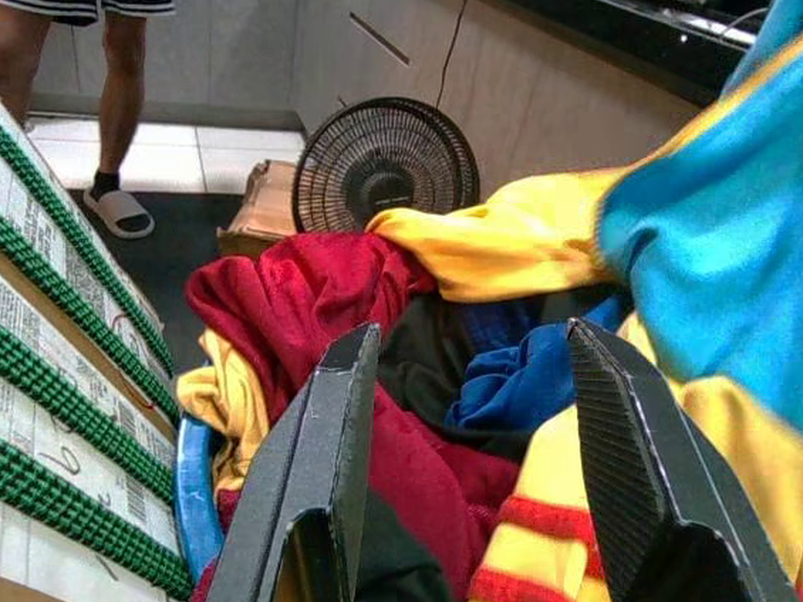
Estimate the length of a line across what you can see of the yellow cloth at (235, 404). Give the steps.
Physical span ≈ 2.9 cm
Edges: (199, 418), (262, 394)
Span in the image = √((262 − 199)² + (418 − 394)²) = 67 px
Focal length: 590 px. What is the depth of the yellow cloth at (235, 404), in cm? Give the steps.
Depth = focal length × physical span ÷ span in the image = 590 × 2.9 ÷ 67 = 25.5 cm
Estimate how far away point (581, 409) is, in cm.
10.3
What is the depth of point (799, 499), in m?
0.18
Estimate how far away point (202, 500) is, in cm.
22.7
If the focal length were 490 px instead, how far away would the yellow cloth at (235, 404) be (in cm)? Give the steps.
Depth = focal length × physical span ÷ span in the image = 490 × 2.9 ÷ 67 = 21.2 cm
